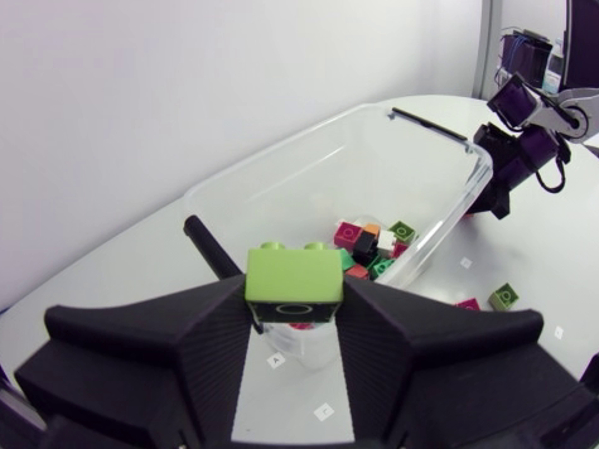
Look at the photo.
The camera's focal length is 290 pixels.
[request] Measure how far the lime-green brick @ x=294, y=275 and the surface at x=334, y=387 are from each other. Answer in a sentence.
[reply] The distance of the lime-green brick @ x=294, y=275 from the surface at x=334, y=387 is about 25.0 centimeters.
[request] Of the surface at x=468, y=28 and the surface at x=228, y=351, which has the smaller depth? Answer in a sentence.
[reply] Of the surface at x=468, y=28 and the surface at x=228, y=351, the camera is closer to the surface at x=228, y=351.
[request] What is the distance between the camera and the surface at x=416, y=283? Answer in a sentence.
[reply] The depth of the surface at x=416, y=283 is 36.0 centimeters.
